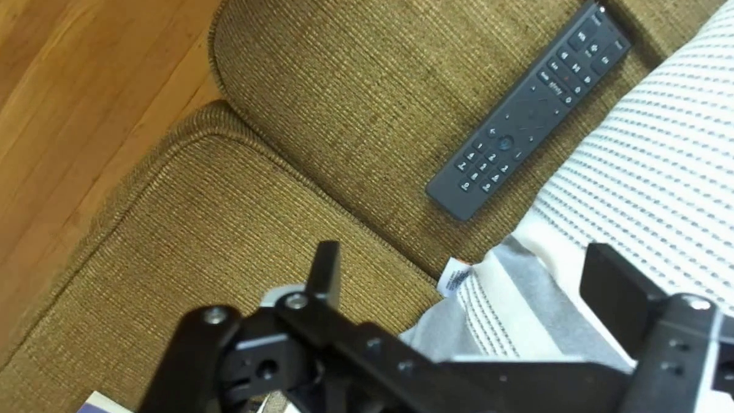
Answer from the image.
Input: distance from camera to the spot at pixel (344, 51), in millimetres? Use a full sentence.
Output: The range from the camera to the spot at pixel (344, 51) is 332 mm.
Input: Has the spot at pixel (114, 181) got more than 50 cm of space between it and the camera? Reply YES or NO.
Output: YES
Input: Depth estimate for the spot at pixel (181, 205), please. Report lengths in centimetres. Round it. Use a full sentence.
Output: From the viewpoint of this photo, the spot at pixel (181, 205) is 37 cm away.
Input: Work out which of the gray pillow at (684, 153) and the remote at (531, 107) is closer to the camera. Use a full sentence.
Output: Of the gray pillow at (684, 153) and the remote at (531, 107), the shallower in depth is the gray pillow.
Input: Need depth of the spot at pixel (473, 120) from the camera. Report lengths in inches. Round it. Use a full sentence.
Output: The distance from the camera to the spot at pixel (473, 120) is 14 in.
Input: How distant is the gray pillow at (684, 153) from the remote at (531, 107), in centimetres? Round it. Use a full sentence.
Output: distance from the remote at (531, 107) to the gray pillow at (684, 153) is roughly 10 cm
